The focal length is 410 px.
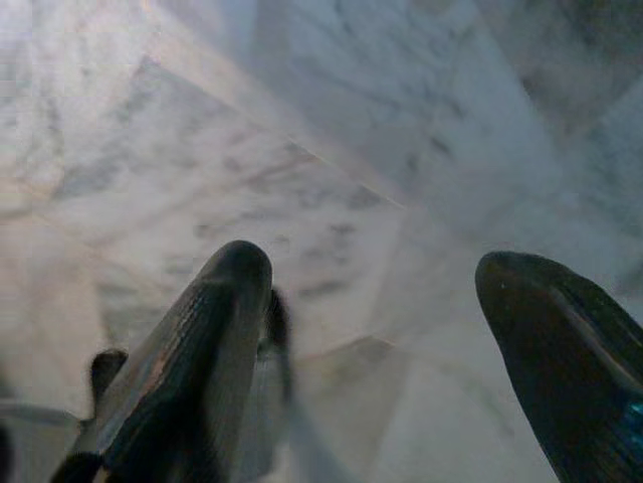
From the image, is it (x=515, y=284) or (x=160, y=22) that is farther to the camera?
(x=160, y=22)

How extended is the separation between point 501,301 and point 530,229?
654 mm

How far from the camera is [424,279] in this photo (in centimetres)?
65.2

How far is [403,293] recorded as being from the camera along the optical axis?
0.65 metres

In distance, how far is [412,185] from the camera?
0.66 metres

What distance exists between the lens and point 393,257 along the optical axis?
65.2 cm

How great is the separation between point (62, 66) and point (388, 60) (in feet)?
1.75

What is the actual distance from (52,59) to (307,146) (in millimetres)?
439

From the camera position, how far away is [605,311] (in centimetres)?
6.7

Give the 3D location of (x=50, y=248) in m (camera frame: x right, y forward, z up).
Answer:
(-0.427, 0.639, -0.016)

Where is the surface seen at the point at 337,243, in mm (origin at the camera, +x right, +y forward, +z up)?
(26, 650, -8)

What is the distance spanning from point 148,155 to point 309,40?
324 mm

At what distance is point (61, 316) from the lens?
0.63 m

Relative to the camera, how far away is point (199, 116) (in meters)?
0.66

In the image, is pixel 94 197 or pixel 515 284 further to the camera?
pixel 94 197

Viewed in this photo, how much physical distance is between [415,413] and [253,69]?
24.04 inches

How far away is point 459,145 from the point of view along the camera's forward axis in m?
0.67

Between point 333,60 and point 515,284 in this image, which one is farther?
point 333,60

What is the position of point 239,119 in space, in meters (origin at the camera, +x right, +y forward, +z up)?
(-0.131, 0.656, 0.192)

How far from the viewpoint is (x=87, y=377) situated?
2.063 feet

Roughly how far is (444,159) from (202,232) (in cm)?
41.0
